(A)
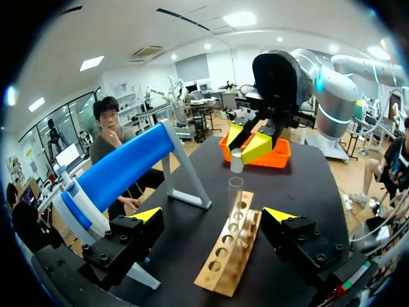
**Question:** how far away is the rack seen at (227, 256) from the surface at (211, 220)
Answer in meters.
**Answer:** 0.16 metres

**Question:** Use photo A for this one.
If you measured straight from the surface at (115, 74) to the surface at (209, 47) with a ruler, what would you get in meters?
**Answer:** 3.33 metres

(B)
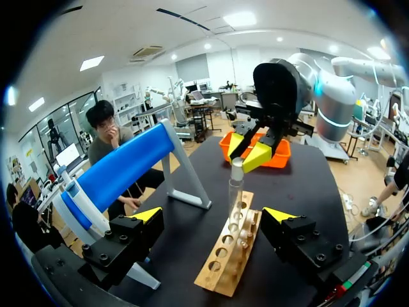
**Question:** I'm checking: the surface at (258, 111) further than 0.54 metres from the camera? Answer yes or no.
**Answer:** no

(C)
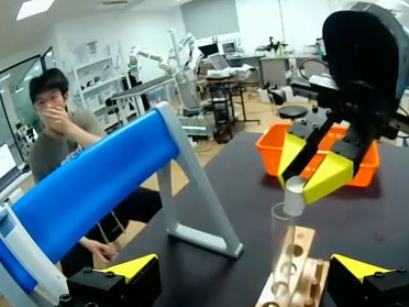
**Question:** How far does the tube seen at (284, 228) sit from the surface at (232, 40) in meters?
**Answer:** 5.92 metres

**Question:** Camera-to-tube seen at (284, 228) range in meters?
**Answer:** 0.17 metres

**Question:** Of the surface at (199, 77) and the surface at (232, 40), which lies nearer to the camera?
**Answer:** the surface at (199, 77)

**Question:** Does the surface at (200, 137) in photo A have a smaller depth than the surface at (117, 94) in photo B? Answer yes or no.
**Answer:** yes

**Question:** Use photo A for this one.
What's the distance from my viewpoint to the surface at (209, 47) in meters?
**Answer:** 3.51 metres

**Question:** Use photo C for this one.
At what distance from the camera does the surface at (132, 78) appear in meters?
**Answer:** 4.83 metres

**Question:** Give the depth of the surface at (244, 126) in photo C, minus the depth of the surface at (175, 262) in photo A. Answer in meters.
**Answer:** 2.75 metres

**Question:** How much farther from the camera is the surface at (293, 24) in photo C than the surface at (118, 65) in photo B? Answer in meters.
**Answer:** 1.47 metres

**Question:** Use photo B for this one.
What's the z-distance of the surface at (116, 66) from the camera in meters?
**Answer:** 2.77 metres

